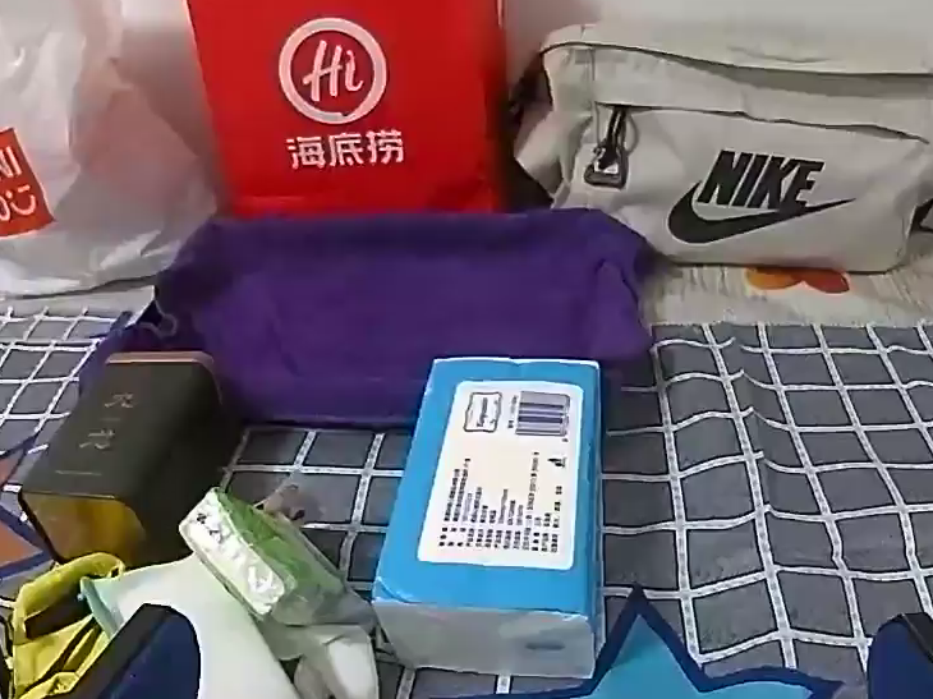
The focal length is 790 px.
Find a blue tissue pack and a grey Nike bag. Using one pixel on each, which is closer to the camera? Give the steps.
Blue tissue pack: pixel (487, 565), depth ~ 31.4 cm
Grey Nike bag: pixel (735, 143), depth ~ 54.4 cm
Comparison: 31.4 < 54.4
Answer: blue tissue pack
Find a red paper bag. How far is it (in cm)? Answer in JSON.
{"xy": [352, 33], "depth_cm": 52.4}
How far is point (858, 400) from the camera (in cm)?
47.4
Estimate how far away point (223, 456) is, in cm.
43.8
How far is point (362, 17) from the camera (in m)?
0.516
